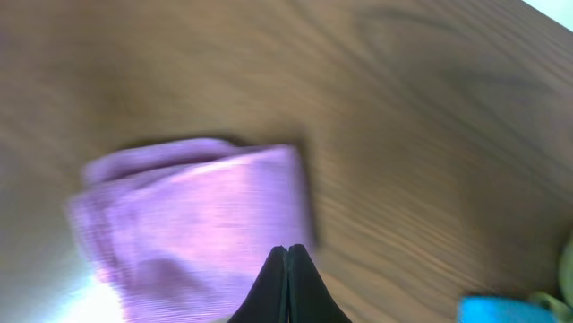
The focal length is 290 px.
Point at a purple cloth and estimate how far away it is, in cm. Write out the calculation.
Position in the image: (188, 206)
Edges: (84, 248), (307, 213)
Size in the image = √((307 − 84)² + (248 − 213)²) = 226 px
Physical size ≈ 17.6 cm
Distance from the camera = focal length × physical size / size in the image = 290 × 17.6 / 226 = 22.6 cm
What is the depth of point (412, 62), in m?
0.266
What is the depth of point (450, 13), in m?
0.273
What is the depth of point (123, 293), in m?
0.217
